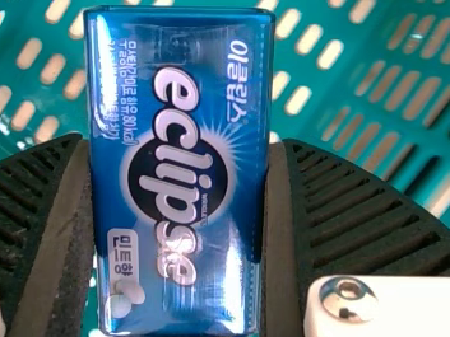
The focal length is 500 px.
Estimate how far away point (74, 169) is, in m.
0.108
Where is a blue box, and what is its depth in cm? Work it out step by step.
Location: (180, 76)
Edge pixels: (92, 173), (265, 173)
Apparent size = 265 − 92 = 173 px
Actual size ≈ 3.8 cm
Depth = focal length × actual size ÷ apparent size = 500 × 3.8 ÷ 173 = 11.0 cm
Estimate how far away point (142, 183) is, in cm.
11.0
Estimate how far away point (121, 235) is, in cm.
11.2
